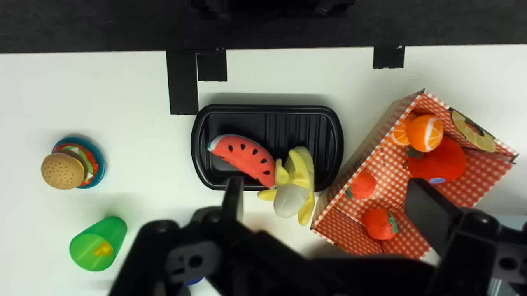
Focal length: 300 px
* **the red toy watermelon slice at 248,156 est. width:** 5.2 cm
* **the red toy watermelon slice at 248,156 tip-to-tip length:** 11.1 cm
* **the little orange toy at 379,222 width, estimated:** 5.2 cm
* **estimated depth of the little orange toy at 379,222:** 51.5 cm
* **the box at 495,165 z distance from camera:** 44.4 cm
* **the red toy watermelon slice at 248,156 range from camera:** 49.8 cm
